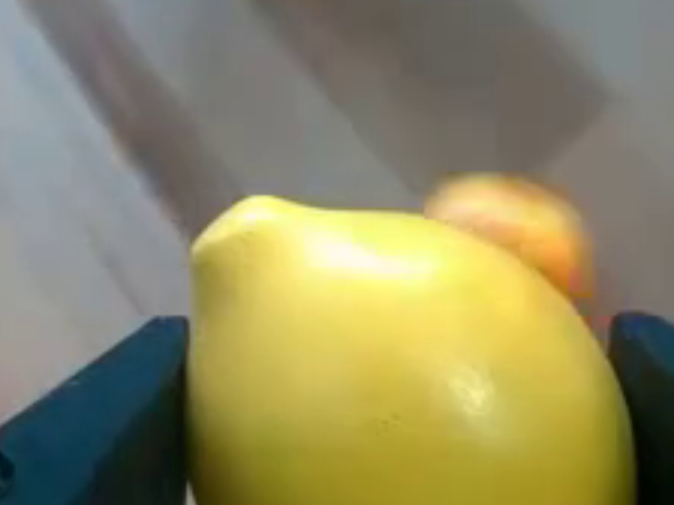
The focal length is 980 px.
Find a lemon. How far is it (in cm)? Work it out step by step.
Pixel: (407, 404)
Endpoints: (190, 434), (629, 456)
Size in the image = sqrt((629 - 190)**2 + (456 - 434)**2) = 440 px
True size ~ 4.0 cm
Depth = focal length * true size / size in the image = 980 * 4.0 / 440 = 8.9 cm
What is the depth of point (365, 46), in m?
0.21
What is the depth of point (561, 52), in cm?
19.4
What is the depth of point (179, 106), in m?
0.22
